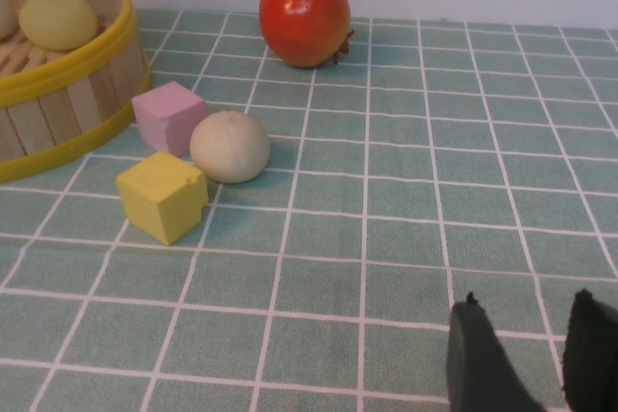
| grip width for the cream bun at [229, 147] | 0.05 meters |
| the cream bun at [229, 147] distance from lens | 0.33 meters |
